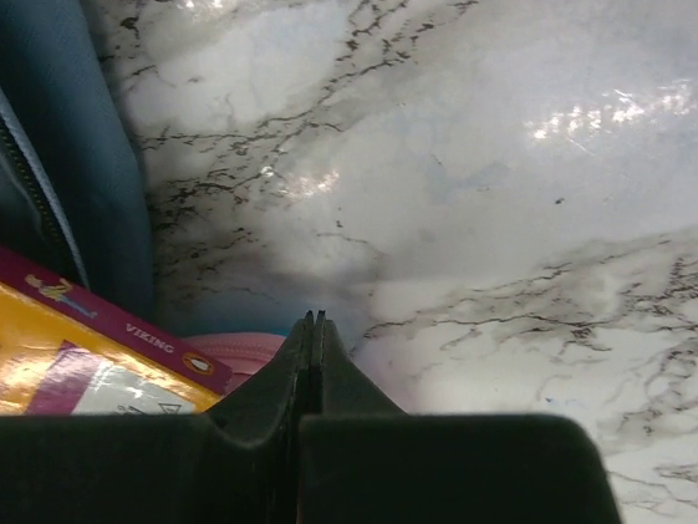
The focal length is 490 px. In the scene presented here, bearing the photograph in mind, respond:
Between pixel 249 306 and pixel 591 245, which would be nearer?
pixel 591 245

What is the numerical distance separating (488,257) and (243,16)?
0.319 feet

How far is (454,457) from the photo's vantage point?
0.105 ft

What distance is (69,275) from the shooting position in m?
0.135

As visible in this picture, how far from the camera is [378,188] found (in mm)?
145

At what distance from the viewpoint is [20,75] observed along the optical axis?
12.5 cm

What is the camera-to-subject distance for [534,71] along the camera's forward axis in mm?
122

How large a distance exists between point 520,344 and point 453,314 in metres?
0.026

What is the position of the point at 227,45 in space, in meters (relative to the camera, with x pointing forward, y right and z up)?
(0.130, -0.033, 0.058)

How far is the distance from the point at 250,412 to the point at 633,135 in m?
0.116

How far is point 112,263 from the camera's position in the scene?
0.153 metres

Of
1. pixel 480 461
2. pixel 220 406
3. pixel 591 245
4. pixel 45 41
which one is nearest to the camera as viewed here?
pixel 480 461

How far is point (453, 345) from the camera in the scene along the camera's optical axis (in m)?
0.172

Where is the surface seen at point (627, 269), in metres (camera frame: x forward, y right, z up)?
(0.146, 0.083, -0.002)

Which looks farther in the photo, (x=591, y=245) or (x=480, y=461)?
(x=591, y=245)

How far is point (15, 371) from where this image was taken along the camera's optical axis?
12.0 centimetres

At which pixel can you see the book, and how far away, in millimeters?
(10, 337), 117 millimeters

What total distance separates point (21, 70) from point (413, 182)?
4.31 inches
